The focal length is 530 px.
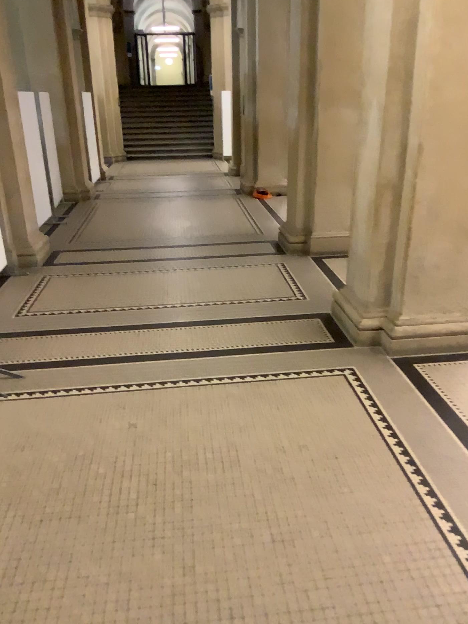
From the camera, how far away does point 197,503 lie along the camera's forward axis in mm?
2601

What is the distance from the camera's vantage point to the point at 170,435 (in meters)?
3.12

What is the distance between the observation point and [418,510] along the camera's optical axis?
8.29ft

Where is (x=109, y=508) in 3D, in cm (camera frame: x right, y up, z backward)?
(-60, -95, -258)

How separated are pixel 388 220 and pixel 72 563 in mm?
2993

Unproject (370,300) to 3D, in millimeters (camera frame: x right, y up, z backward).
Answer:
(1065, 89, -4140)

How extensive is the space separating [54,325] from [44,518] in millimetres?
2272

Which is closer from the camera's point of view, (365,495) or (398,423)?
(365,495)

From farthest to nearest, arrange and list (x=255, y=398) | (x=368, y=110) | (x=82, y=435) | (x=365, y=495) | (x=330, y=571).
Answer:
(x=368, y=110) > (x=255, y=398) > (x=82, y=435) > (x=365, y=495) > (x=330, y=571)

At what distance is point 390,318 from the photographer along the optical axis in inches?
159

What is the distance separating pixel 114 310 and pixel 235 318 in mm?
1097

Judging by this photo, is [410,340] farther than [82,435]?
Yes

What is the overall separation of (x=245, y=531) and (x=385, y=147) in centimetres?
276

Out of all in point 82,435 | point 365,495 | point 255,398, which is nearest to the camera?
point 365,495

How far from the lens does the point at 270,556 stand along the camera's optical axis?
2294mm

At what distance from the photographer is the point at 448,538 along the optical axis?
2.36 m

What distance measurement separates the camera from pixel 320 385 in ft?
11.9

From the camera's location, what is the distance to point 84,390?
361 cm

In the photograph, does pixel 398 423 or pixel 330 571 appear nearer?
pixel 330 571

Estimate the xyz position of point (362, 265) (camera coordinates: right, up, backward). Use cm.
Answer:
(102, 37, -418)

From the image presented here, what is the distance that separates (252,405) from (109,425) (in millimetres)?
896

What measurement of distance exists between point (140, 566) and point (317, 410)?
58.7 inches

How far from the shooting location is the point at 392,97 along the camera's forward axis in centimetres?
364
